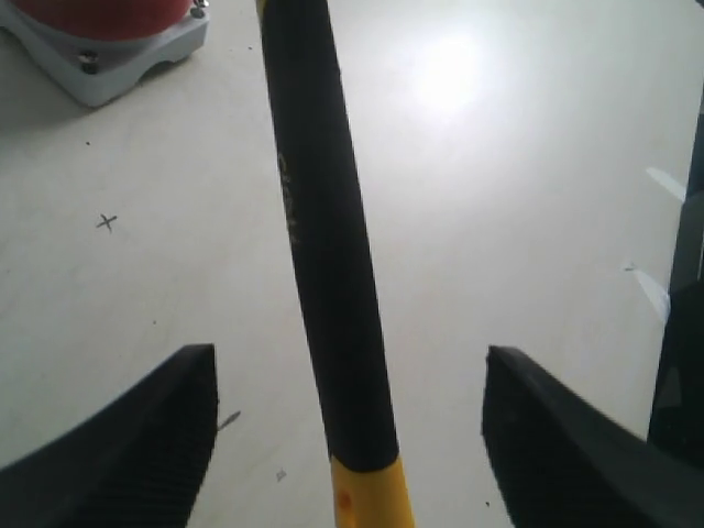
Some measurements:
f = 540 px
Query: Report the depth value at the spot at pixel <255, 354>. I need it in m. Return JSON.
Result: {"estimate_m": 0.253}
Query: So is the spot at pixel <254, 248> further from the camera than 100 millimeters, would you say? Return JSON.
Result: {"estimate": true}
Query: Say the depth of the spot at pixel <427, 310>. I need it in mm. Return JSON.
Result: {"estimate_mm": 305}
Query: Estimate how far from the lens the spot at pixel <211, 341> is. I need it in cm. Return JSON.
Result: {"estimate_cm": 24.8}
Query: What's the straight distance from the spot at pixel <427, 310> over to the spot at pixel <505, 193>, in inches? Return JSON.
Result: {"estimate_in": 4.7}
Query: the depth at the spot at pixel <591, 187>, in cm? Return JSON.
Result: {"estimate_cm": 42.0}
